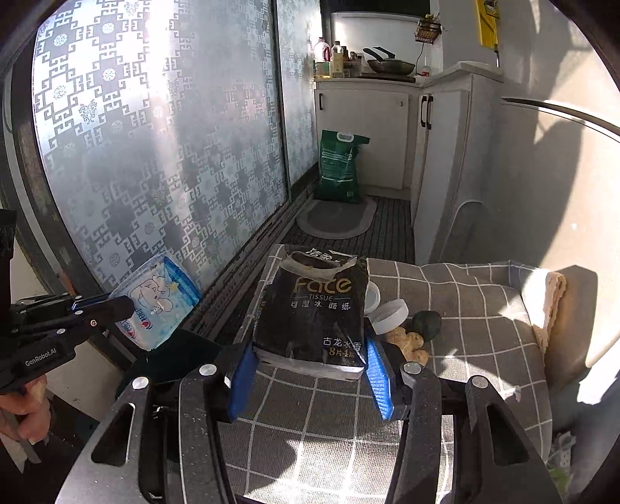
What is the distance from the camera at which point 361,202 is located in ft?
4.412

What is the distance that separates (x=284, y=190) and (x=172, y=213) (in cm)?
65.4

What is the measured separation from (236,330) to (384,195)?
115.9 cm

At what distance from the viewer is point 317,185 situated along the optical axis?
1378 mm

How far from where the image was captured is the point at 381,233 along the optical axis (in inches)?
42.69

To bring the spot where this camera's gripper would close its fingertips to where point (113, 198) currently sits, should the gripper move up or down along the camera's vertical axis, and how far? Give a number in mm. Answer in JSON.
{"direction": "up", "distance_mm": 155}

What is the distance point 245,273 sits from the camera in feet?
2.755

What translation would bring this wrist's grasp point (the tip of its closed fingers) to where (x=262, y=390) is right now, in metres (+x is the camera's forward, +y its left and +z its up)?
(0.021, 0.035, -0.056)

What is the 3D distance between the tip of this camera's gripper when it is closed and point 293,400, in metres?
0.064

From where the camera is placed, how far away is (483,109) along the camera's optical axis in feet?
0.983

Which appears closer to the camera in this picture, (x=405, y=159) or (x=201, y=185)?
(x=201, y=185)

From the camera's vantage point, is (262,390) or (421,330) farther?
(421,330)

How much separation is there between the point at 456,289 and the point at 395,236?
2.975 ft

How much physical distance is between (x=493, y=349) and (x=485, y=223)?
1.034 ft

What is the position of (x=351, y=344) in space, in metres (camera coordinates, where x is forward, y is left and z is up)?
(0.098, -0.018, -0.036)

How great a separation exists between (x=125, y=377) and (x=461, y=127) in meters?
0.807

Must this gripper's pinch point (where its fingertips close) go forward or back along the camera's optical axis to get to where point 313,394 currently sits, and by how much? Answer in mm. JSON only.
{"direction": "forward", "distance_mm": 23}

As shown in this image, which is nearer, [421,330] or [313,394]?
[313,394]

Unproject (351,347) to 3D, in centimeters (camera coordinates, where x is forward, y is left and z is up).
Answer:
(9.7, -1.8, -3.7)

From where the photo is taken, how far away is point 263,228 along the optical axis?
3.070 feet

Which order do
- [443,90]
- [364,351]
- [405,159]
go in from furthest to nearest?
[405,159], [443,90], [364,351]

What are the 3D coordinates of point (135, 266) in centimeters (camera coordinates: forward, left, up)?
(40.7, 37.2, -1.2)

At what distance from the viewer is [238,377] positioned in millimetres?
75

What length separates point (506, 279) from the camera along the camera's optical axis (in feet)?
0.710

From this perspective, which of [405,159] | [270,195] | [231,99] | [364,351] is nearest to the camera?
[364,351]

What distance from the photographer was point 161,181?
1.417 feet

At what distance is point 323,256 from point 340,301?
3.1 cm
